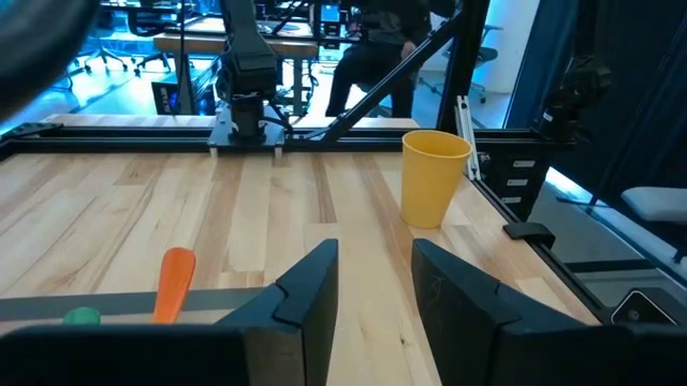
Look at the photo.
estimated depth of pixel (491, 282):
7.5 centimetres
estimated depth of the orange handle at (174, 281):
20.3 centimetres
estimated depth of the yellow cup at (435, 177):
39.5 centimetres
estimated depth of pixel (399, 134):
67.6 centimetres
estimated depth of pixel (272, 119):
60.3 centimetres
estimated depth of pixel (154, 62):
412.6 centimetres
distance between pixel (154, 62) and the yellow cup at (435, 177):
470.8 centimetres
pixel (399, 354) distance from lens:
28.9 centimetres
